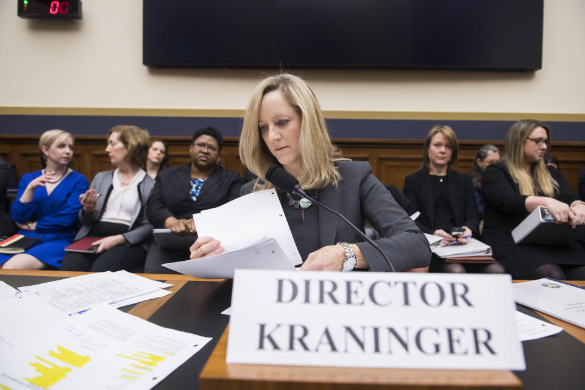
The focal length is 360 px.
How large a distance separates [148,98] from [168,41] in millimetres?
617

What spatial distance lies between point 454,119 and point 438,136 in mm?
1240

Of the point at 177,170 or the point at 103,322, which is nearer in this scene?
the point at 103,322

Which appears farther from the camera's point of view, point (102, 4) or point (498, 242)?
point (102, 4)

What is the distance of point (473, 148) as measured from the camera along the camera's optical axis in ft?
11.8

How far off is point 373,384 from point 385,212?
0.83 metres

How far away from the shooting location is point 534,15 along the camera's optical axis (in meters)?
3.51

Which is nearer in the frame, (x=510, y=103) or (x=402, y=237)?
(x=402, y=237)

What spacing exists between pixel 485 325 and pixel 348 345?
0.56ft

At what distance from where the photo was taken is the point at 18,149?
147 inches

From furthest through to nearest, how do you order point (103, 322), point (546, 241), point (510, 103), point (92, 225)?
1. point (510, 103)
2. point (92, 225)
3. point (546, 241)
4. point (103, 322)

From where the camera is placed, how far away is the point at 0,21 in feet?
12.5

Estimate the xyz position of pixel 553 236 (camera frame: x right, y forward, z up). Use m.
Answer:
(1.45, 1.98, -0.23)

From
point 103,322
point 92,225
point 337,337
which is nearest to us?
point 337,337

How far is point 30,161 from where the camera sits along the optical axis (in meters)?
3.75

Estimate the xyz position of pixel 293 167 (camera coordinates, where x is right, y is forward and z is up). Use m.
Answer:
(0.00, 1.28, 0.10)

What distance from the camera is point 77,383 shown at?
51 cm

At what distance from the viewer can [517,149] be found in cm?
239

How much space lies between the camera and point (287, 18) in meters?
3.59

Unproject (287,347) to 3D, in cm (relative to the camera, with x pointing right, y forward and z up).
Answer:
(-1, 42, -18)

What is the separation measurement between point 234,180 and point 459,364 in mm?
2293

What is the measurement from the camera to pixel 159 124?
373 cm

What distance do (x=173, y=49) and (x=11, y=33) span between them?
1826mm
